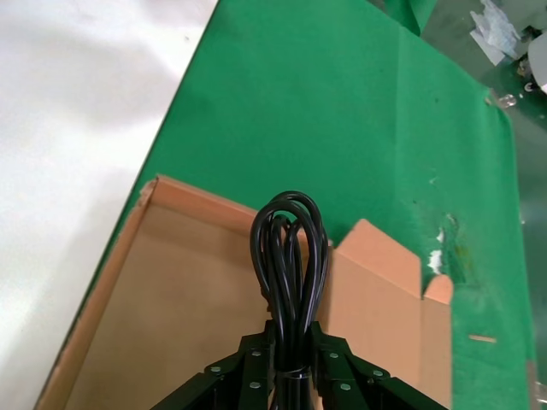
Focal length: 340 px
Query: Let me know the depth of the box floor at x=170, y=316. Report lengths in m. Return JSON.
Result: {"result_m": 0.29}
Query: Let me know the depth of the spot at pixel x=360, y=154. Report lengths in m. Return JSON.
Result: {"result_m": 0.45}
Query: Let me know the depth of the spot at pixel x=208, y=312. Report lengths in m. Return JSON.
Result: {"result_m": 0.31}
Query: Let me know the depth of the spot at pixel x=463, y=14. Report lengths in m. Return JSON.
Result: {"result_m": 2.34}
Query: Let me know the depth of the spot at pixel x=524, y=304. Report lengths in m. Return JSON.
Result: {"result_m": 0.50}
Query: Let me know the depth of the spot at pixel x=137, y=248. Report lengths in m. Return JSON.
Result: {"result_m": 0.29}
